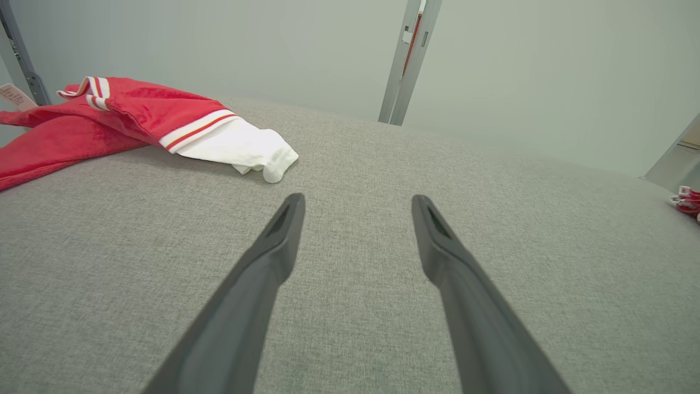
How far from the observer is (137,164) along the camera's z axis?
0.259 meters

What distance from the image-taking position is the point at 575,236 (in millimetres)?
286

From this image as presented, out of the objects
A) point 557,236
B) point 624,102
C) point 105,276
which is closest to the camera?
point 105,276

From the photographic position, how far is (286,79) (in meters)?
0.735

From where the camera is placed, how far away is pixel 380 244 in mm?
230

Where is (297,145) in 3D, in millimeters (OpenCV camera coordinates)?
(-66, -52, 332)

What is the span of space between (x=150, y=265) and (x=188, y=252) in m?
0.025

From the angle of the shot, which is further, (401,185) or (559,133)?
(559,133)

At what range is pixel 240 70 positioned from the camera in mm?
723

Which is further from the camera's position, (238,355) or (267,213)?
(267,213)

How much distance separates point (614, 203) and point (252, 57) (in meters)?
0.817

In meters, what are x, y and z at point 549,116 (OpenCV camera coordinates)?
(0.609, -0.218, 0.800)

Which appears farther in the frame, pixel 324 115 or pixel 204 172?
pixel 324 115

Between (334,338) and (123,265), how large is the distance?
153 millimetres

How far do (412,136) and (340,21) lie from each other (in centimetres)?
41.5

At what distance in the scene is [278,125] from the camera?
0.373m

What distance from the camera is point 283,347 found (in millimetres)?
161

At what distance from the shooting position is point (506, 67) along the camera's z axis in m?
0.721

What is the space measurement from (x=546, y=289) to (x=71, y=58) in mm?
1145

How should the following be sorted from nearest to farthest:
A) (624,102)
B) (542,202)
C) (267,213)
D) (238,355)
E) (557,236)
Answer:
(238,355) < (267,213) < (557,236) < (542,202) < (624,102)

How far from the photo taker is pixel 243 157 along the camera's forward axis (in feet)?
0.832

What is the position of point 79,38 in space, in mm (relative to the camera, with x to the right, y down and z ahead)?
(-723, -398, 662)

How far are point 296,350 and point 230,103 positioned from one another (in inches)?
15.27
